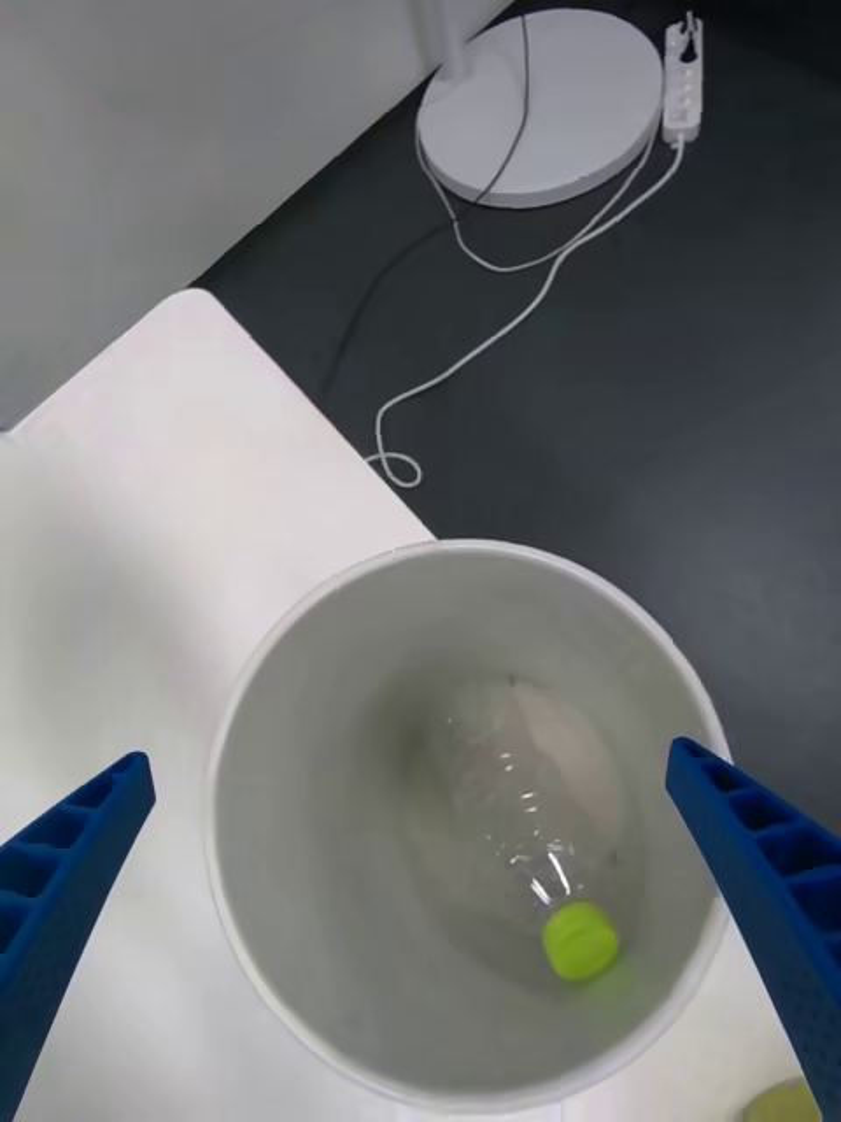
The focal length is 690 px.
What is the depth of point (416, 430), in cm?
145.7
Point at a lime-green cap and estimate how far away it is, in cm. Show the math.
Position in the image: (582, 940)
Edge pixels: (548, 956), (612, 924)
Size in the image = √((612 - 548)² + (956 - 924)²) = 72 px
Real size ≈ 3.1 cm
Distance from the camera = focal length · real size / size in the image = 690 · 3.1 / 72 = 29.7 cm
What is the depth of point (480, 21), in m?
1.78
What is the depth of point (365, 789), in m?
0.42
